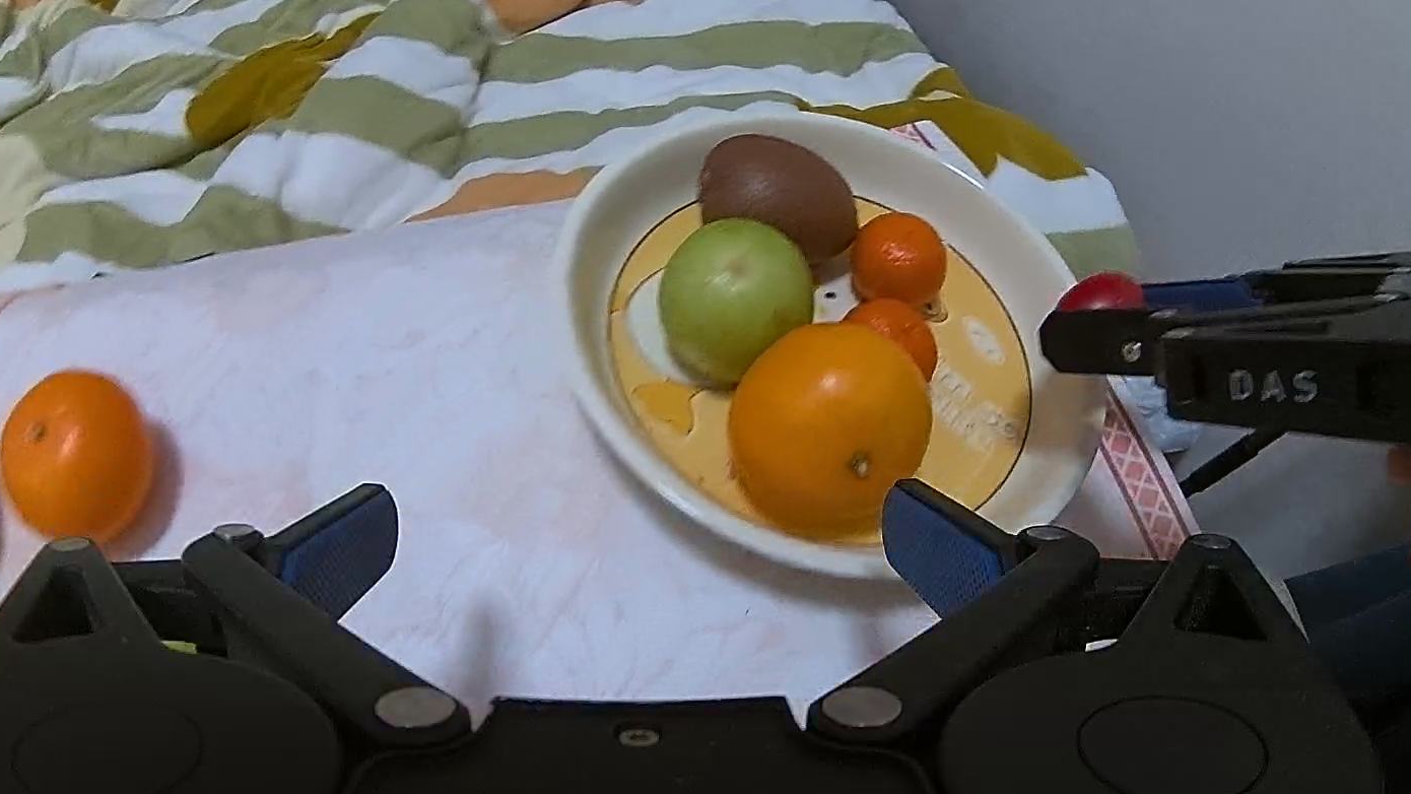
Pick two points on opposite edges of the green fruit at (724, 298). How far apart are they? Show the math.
Physical span: about 5.1 cm
Opposite edges: (668, 344), (794, 243)
Apparent span = sqrt((794 - 668)^2 + (344 - 243)^2) = 161 px
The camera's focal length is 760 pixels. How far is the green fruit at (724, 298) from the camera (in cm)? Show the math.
Depth = focal length * physical span / apparent span = 760 * 5.1 / 161 = 24.1 cm
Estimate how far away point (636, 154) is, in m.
0.282
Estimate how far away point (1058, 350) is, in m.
0.188
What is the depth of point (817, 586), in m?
0.218
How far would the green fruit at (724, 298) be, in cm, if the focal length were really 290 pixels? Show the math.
Depth = focal length * physical span / apparent span = 290 * 5.1 / 161 = 9.2 cm
